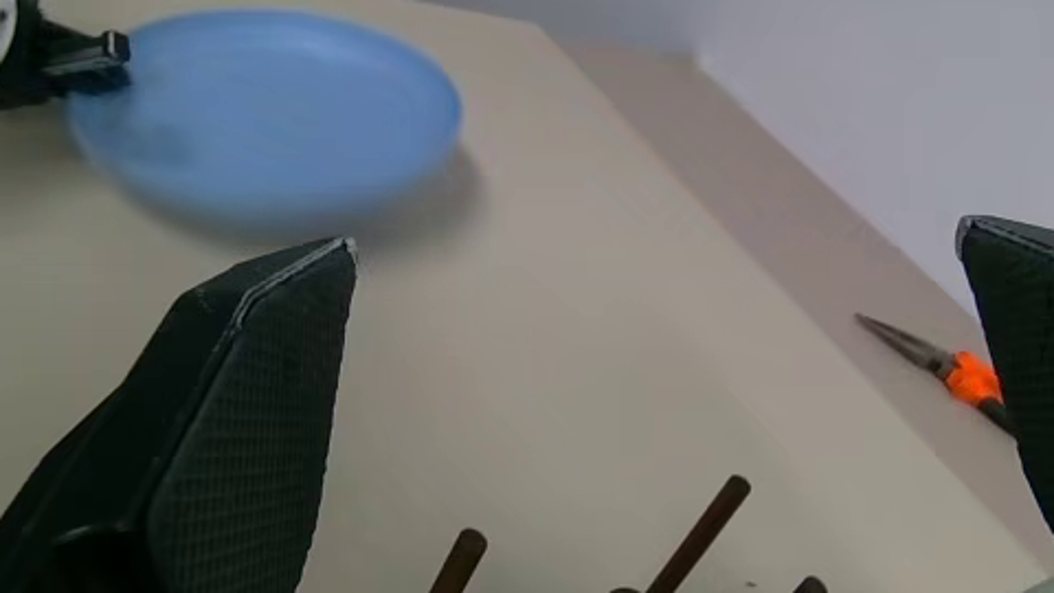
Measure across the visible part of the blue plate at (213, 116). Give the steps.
Physical size ≈ 19.8 cm
Edges: (68, 105), (456, 135)
Size in the image = √((456 - 68)² + (135 - 105)²) = 389 px
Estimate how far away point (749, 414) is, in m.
0.45
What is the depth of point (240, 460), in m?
0.07
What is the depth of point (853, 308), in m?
0.59
